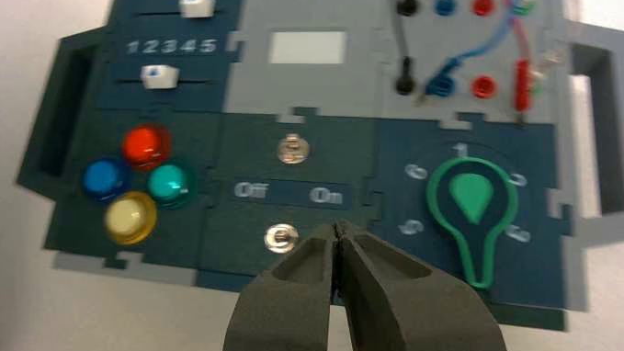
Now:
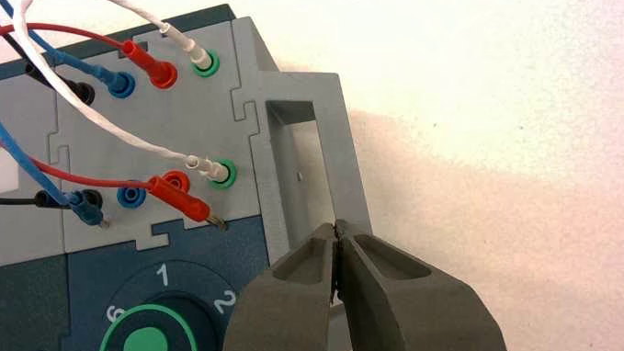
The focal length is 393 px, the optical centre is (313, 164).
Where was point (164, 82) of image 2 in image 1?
[484, 11]
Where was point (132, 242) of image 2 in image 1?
[437, 121]
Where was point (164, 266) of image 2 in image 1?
[461, 145]
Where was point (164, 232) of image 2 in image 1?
[467, 120]
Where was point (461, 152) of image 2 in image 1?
out of view
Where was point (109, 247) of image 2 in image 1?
[417, 121]
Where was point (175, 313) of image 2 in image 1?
[500, 170]
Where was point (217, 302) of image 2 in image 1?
[507, 181]
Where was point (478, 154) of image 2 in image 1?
out of view
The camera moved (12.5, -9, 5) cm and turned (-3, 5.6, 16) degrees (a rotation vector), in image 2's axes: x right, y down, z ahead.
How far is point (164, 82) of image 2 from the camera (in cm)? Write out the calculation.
Match in image 1: (484, 11)
Lens distortion: small
Corrected for the turn = (484, 11) rotated by (3, -5.6, -16) degrees = (394, -44)
Parallax in x = 394 - 164 = 230 px
Pixels from centre = 394 - 313 = 81 px
Depth = (focal length * move right - pixels from centre * move ahead) / parallax = (393 * 12.5 - 81 * 5) / 230 = (4912.5 - 405) / 230 = 4507.5 / 230 = 19.6 cm
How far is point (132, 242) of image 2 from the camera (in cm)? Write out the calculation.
Match in image 1: (437, 121)
Lens distortion: small
Corrected for the turn = (437, 121) rotated by (3, -5.6, -16) degrees = (378, 75)
Parallax in x = 378 - 132 = 246 px
Pixels from centre = 378 - 313 = 65 px
Depth = (focal length * move right - pixels from centre * move ahead) / parallax = (393 * 12.5 - 65 * 5) / 246 = (4912.5 - 325) / 246 = 4587.5 / 246 = 18.6 cm
